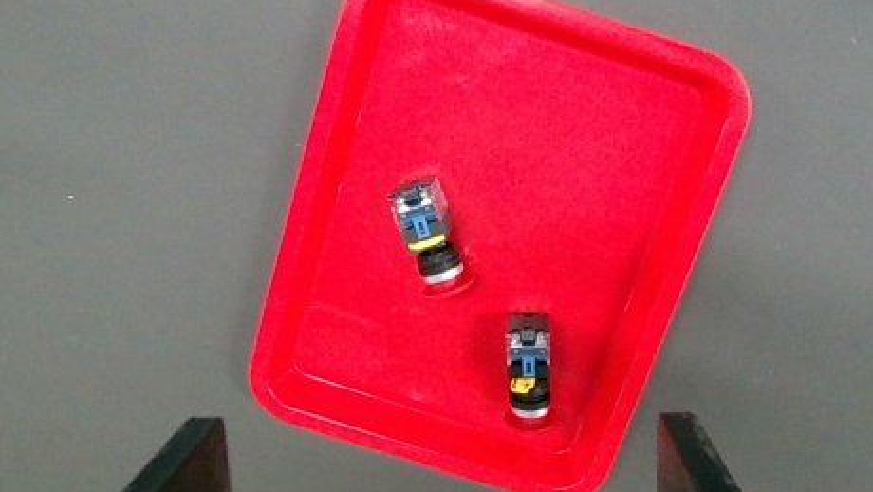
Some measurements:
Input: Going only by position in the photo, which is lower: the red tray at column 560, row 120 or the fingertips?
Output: In the photo, the fingertips appear lower than the red tray at column 560, row 120.
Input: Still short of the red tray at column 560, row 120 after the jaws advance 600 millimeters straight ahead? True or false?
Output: false
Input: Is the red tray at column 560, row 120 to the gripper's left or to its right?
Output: The red tray at column 560, row 120? right.
